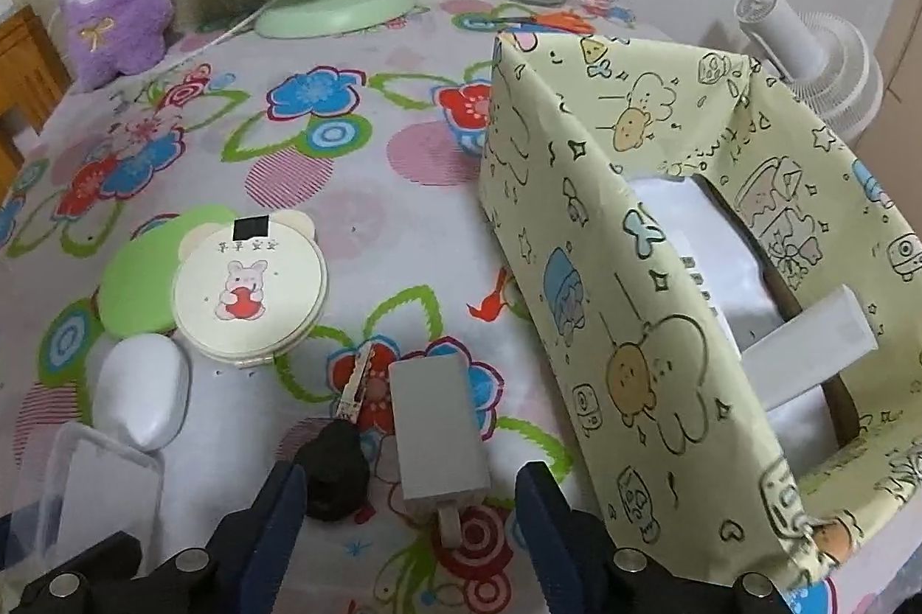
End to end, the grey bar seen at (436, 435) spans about 5 cm.
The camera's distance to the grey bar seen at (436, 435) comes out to 14 cm.
